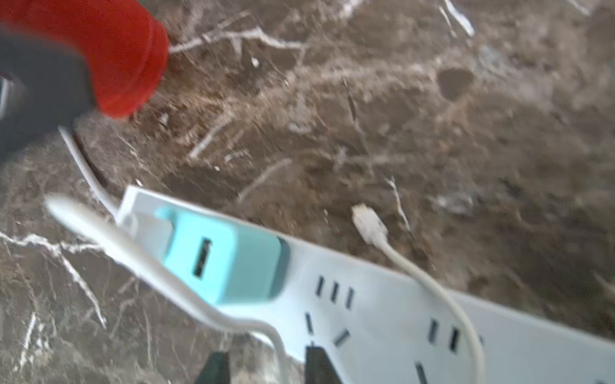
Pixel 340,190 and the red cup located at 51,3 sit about 0.198 m from each other.
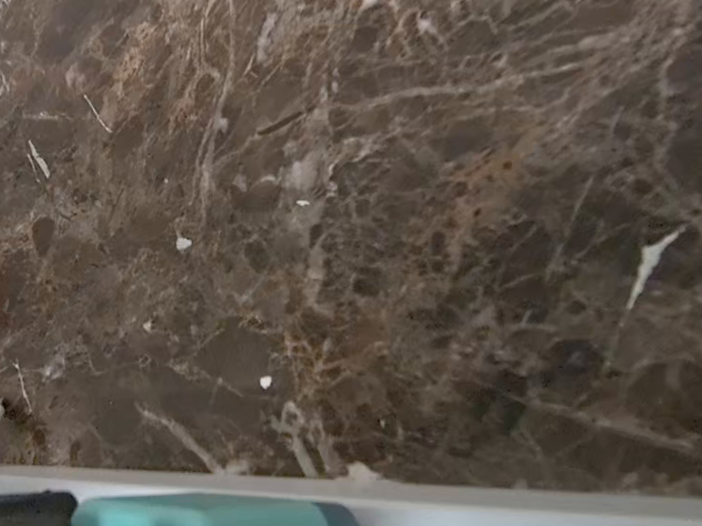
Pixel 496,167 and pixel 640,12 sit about 0.043 m from each other.
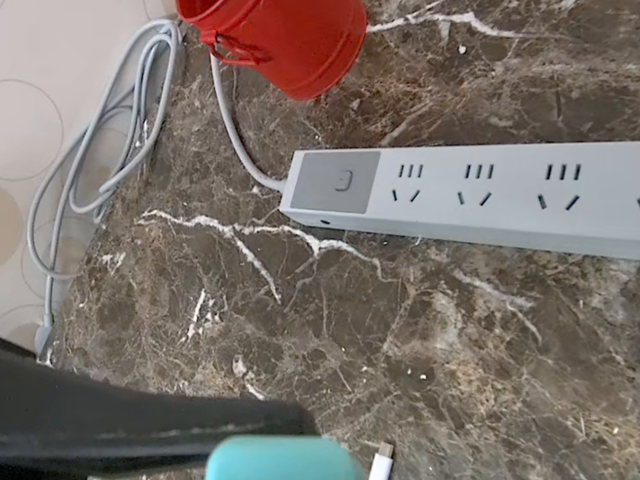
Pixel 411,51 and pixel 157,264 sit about 0.287 m from each other.
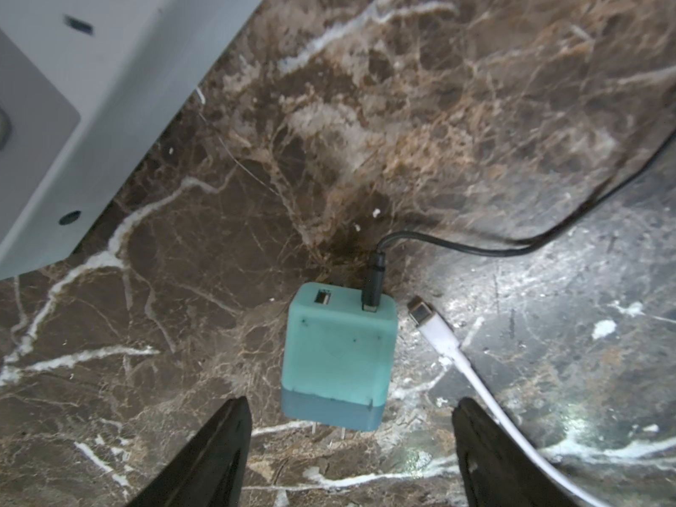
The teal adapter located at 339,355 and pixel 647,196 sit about 0.123 m from each other.
